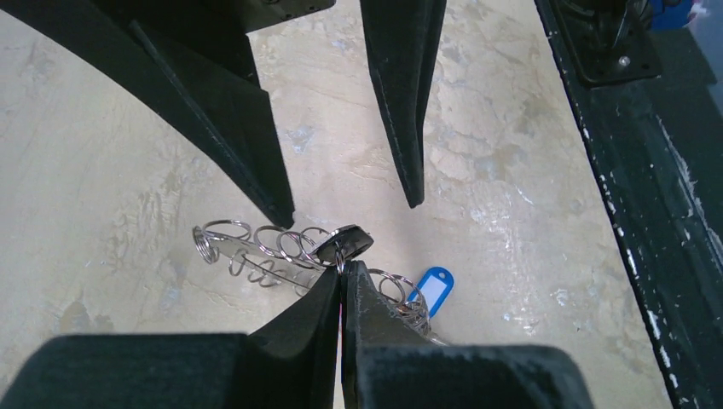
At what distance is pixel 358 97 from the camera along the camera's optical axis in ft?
1.139

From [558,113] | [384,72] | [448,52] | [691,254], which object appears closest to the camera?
[384,72]

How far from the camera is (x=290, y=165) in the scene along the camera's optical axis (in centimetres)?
32.6

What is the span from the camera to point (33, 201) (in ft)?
1.085

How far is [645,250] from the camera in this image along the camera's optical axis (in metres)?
0.277

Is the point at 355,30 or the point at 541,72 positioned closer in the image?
the point at 541,72

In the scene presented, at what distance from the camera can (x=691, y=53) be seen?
13.06 inches

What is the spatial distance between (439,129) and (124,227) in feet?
0.951

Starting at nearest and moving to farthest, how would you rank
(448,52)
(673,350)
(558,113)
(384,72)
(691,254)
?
(384,72) < (673,350) < (691,254) < (558,113) < (448,52)

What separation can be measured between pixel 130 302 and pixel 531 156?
35.4cm

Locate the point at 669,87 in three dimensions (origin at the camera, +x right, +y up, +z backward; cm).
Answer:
(26.8, 10.7, -32.1)

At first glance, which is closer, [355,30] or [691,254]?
[691,254]

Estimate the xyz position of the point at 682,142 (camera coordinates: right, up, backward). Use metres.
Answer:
(0.263, 0.054, -0.302)

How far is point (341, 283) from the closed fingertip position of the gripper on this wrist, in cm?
2.5

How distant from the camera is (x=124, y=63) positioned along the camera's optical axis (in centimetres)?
9.2

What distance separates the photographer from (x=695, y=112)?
0.311 metres

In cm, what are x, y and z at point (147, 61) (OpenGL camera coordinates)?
(-5.6, 3.7, -9.2)

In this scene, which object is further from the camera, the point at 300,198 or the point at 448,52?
the point at 448,52

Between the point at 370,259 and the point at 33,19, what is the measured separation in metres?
0.238

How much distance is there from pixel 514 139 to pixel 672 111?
136 mm

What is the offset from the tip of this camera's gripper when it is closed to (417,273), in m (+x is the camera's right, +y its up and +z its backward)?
(0.047, -0.027, -0.137)

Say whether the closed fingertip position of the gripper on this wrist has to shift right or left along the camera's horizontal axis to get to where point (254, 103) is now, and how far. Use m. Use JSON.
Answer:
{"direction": "left", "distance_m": 0.033}

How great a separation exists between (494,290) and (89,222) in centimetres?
34.7

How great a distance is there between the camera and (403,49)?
0.091 m

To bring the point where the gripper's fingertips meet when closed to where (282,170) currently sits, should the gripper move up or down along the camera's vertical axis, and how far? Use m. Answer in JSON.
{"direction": "up", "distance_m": 0.039}

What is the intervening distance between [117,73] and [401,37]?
0.243 ft

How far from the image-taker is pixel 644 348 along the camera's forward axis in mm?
256
